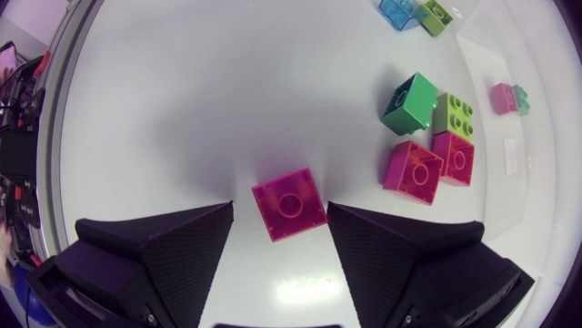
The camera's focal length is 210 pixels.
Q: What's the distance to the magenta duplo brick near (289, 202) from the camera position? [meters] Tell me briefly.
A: Maybe 0.107 m.
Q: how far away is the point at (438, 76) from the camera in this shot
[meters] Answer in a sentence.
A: The point at (438, 76) sits about 0.135 m away.
